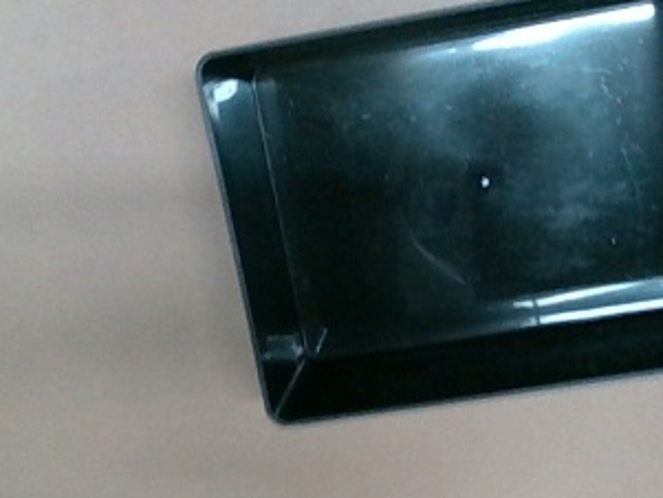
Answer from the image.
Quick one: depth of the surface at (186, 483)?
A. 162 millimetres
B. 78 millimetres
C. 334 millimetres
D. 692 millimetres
D.
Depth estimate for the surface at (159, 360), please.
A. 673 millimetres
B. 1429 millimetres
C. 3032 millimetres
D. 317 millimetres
A.
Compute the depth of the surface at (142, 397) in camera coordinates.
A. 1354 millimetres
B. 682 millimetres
B.
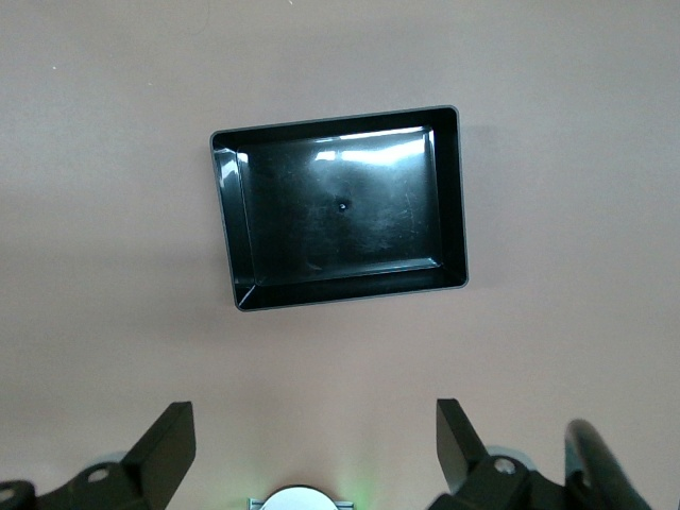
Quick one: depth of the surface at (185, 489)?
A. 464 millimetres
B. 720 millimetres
B.
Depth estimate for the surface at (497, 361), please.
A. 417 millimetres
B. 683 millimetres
B.
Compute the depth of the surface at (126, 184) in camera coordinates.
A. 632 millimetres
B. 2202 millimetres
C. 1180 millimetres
A.
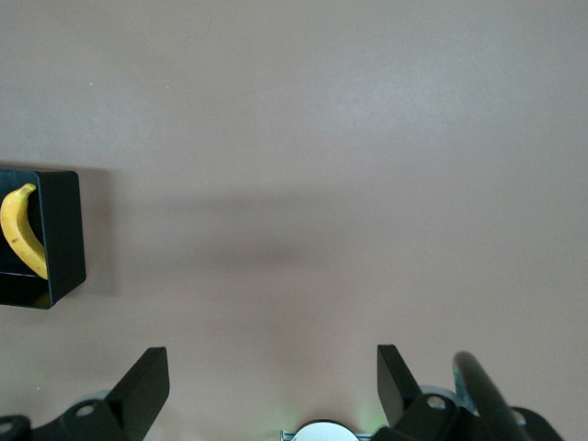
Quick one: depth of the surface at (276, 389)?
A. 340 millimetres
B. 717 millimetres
B.
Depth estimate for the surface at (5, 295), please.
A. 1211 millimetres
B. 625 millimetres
B.
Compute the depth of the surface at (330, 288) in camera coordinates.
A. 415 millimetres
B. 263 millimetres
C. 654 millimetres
C.
